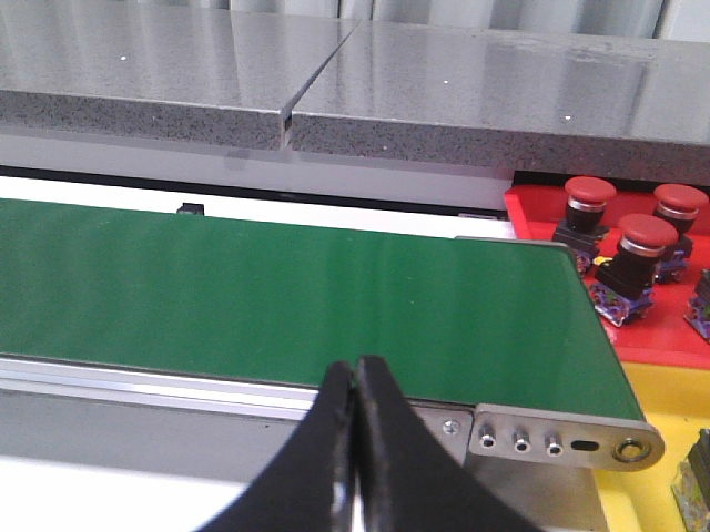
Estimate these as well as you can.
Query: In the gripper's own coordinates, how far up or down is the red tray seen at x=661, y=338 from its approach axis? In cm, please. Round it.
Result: Down by 12 centimeters.
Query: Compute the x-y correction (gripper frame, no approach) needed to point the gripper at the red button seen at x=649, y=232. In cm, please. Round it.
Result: Right by 20 centimeters, down by 5 centimeters.
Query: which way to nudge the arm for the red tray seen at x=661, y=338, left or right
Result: Right.
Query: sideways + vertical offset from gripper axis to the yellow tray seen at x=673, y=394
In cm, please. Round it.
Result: Right by 19 centimeters, down by 12 centimeters.
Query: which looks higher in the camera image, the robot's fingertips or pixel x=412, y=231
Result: Pixel x=412, y=231.
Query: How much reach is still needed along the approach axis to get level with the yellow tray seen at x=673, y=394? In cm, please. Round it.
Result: Approximately 18 centimeters.
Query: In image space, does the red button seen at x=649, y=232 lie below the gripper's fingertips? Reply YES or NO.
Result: NO.
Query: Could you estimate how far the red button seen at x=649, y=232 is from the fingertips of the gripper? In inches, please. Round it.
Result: Approximately 13 inches.
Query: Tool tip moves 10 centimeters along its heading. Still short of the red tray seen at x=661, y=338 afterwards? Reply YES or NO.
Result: YES.
